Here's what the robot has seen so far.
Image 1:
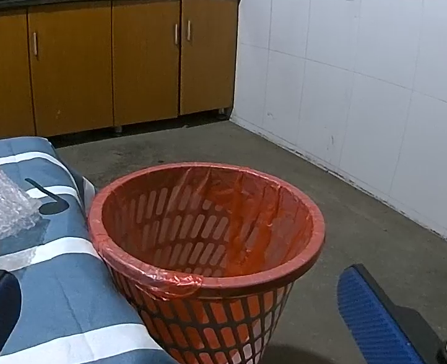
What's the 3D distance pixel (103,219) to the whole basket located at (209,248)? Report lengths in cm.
Looks like 22.5 centimetres.
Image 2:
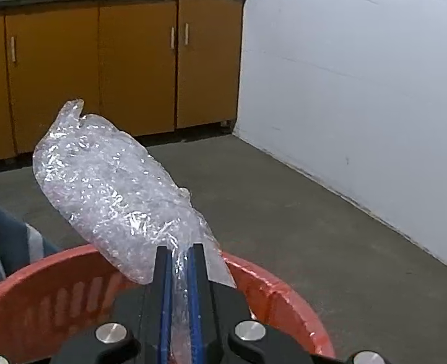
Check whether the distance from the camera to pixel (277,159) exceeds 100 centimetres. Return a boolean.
true
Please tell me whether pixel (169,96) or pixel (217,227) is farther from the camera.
That's pixel (169,96).
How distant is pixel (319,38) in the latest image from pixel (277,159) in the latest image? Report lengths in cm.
I get 63.2 centimetres.
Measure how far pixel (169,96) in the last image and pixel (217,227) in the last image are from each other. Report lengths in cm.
Approximately 81.1 centimetres.
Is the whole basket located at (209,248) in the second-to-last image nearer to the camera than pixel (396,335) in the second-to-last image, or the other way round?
pixel (396,335) in the second-to-last image
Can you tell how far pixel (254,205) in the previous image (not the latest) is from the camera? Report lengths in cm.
Depth: 56.3 centimetres.
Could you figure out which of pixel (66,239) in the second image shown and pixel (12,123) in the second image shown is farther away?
pixel (12,123) in the second image shown
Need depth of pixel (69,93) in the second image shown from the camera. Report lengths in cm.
The depth is 154.7 centimetres.
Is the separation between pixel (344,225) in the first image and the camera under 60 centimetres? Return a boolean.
false
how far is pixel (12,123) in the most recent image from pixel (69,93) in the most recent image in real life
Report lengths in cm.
About 29.5 centimetres.
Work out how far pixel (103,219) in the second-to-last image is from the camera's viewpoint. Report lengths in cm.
42.3 centimetres, roughly.
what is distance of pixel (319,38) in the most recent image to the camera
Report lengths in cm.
About 144.8 centimetres from the camera.
